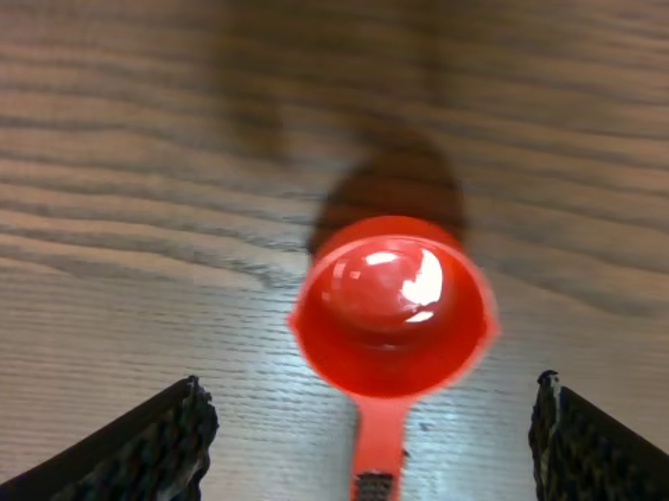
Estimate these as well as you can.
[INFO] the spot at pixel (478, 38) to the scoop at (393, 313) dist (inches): 4.0
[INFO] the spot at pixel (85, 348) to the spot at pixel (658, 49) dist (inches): 9.5
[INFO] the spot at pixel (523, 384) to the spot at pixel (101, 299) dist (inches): 6.9
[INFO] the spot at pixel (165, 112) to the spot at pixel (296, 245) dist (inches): 2.5
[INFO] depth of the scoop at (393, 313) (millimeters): 174
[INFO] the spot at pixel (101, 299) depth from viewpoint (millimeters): 184
